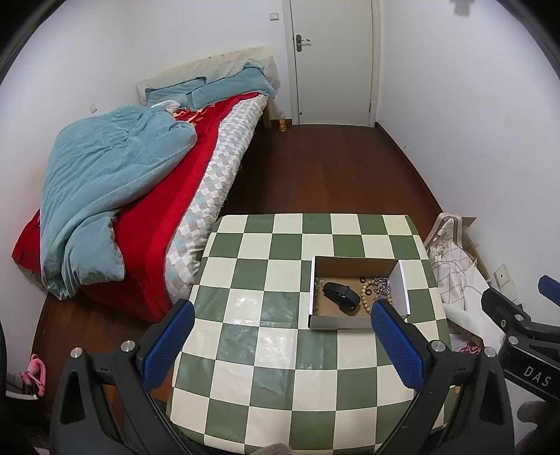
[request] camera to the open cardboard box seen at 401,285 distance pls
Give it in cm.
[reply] Approx. 35.7 cm
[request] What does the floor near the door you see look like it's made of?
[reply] Dark reddish-brown wood
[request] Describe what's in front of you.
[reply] You are facing a checkered table holding an open box with a dark object and beaded items inside, with a bed covered in red and blue bedding to the left and a white door at the back of the room.
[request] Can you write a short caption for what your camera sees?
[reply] A checkered table with an open box on it stands in a bedroom.
